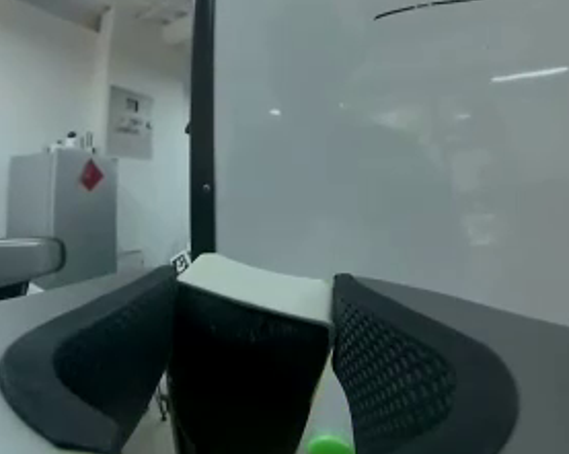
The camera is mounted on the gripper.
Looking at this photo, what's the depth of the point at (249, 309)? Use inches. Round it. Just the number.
4

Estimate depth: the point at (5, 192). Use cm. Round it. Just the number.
194

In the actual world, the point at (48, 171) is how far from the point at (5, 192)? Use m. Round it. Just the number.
0.70

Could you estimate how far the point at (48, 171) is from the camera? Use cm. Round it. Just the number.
170

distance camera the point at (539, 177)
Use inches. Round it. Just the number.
6

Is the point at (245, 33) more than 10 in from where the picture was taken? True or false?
false

